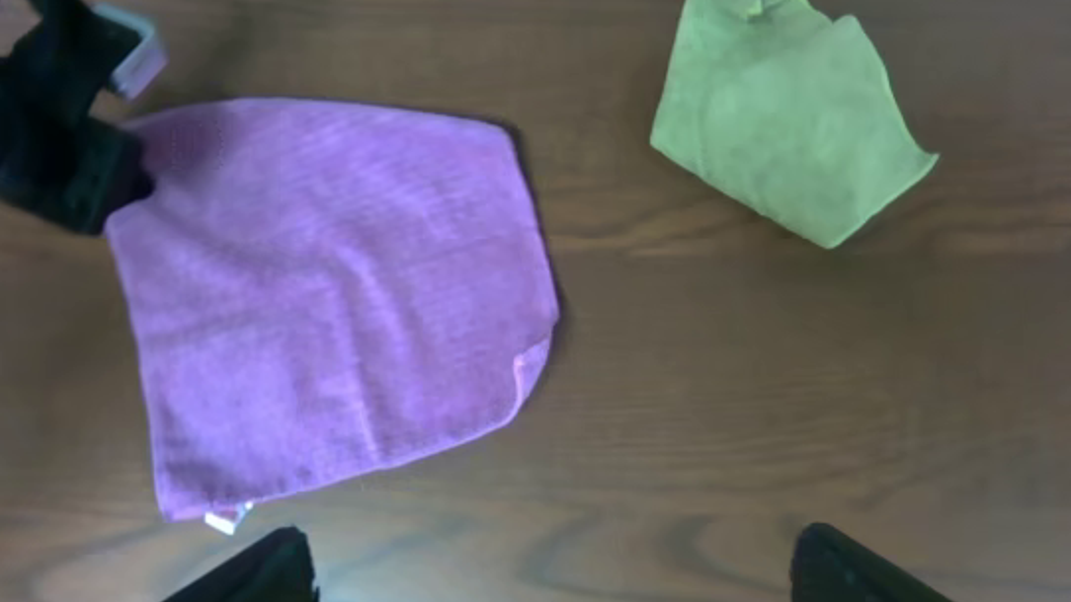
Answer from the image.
<question>A hand reaching in from which edge of the photo is less likely to knock the green cloth seen at [779, 123], right or left?</question>
<answer>Left.</answer>
<question>If the purple cloth seen at [332, 261] had to be moved to sit on the centre marker, should it go left or right?</question>
<answer>Right.</answer>
